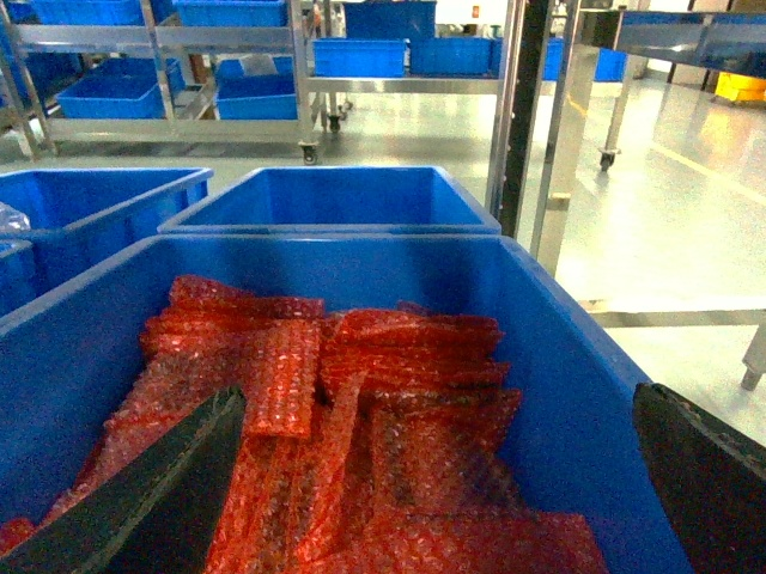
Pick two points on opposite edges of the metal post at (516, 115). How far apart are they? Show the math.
Physical size ≈ 5.5 cm
Opposite edges: (496, 113), (534, 118)
Size in pixels = √((534 − 496)² + (118 − 113)²) = 38 px
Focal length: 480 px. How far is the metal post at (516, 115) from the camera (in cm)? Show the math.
Distance from the camera = focal length × physical size / size in pixels = 480 × 5.5 / 38 = 69.5 cm
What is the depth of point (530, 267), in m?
0.386
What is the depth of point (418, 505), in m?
0.291
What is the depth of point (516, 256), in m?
0.411
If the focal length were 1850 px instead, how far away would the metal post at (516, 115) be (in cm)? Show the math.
Distance from the camera = focal length × physical size / size in pixels = 1850 × 5.5 / 38 = 267.8 cm
